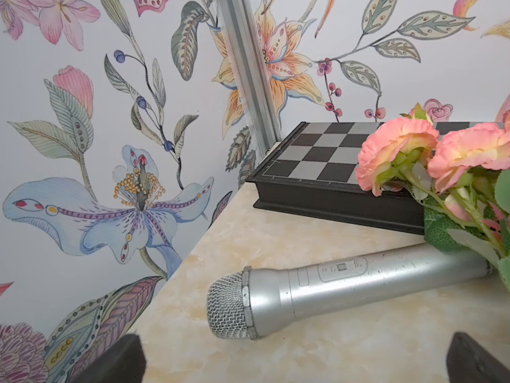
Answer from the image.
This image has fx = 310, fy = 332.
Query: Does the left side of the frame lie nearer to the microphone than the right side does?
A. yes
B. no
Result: B
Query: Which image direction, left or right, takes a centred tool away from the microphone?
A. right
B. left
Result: B
